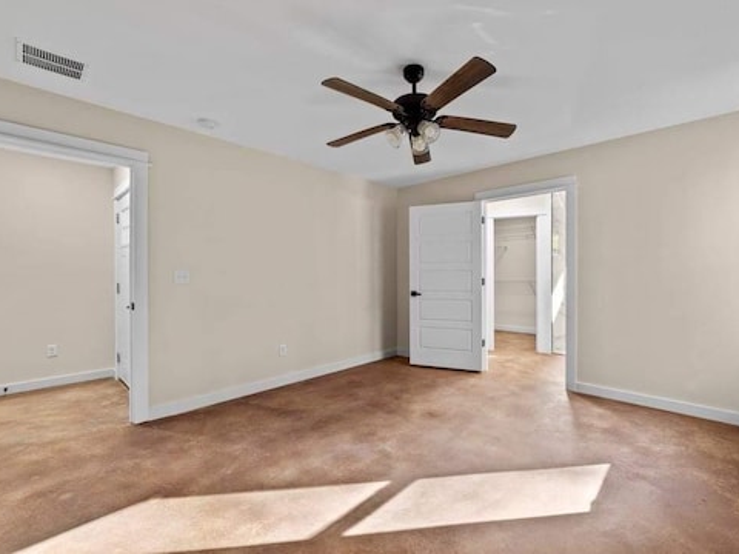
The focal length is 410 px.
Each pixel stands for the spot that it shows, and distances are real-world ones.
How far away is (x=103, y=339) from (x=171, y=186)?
2.39 meters

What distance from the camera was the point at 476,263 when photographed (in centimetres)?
480

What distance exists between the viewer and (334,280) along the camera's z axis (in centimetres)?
498

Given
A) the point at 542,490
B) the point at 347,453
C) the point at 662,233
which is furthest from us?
the point at 662,233

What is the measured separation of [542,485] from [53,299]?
5000 mm

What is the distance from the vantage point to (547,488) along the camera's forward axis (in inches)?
87.3

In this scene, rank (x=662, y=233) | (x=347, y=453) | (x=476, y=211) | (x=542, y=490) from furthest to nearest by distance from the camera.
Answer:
(x=476, y=211), (x=662, y=233), (x=347, y=453), (x=542, y=490)

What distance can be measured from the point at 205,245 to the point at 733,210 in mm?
4377

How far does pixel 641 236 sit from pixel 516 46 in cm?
226

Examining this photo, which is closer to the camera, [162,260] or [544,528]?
[544,528]

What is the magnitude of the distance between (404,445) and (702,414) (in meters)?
2.48

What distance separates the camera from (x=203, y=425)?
3254 mm

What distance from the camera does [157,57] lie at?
2.42m

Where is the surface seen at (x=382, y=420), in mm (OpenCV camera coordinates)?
(115, 1169, 3293)

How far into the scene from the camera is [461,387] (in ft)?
13.8

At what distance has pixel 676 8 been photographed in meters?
1.87

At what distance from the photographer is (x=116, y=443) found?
116 inches

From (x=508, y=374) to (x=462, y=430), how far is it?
1.83 meters

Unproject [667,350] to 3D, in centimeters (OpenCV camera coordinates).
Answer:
(257, 63, 338)

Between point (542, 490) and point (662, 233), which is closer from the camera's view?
point (542, 490)

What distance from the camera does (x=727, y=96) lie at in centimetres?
276

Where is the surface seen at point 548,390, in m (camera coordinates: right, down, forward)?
(1.82, 1.14, 4.01)

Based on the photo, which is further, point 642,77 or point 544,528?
point 642,77
